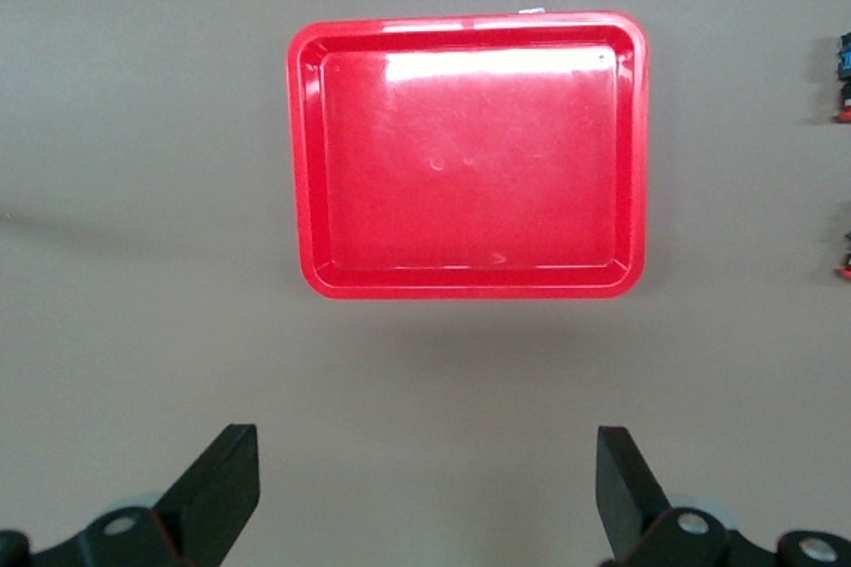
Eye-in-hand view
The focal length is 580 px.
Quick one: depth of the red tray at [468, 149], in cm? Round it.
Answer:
about 57 cm
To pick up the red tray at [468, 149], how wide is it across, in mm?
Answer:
about 333 mm
